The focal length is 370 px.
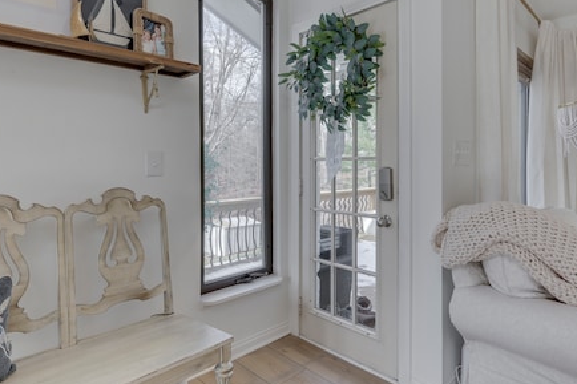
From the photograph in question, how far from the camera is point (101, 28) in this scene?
4.98 ft

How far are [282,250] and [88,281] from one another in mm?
1166

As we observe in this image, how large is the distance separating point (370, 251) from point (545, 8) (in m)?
2.45

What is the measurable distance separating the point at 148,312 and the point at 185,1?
1.54 meters

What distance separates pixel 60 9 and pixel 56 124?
1.46 feet

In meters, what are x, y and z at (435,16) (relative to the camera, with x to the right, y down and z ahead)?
(0.70, -0.83, 1.65)

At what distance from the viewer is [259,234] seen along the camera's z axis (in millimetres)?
2506

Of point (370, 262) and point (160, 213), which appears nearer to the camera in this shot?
point (160, 213)

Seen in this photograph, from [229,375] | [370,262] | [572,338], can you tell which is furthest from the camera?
[370,262]

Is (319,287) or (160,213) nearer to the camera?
(160,213)

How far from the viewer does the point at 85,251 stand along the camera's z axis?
1.68 metres

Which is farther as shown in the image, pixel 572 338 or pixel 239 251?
pixel 239 251

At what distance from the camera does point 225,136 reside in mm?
2240

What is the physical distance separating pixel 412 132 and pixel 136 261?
1.40 metres

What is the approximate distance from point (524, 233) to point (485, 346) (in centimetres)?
48

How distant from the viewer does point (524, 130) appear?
2.83 meters

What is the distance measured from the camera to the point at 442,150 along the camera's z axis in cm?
168

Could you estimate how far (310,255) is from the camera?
2417mm

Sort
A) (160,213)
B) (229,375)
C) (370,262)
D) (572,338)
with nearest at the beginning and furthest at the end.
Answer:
(572,338)
(229,375)
(160,213)
(370,262)

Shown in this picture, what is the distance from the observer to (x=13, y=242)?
1.39 m

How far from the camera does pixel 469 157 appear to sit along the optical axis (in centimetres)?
188

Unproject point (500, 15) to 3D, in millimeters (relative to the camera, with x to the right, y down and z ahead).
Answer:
(1140, -948, 1838)

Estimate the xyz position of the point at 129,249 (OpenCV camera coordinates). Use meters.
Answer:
(-0.66, 0.23, 1.65)
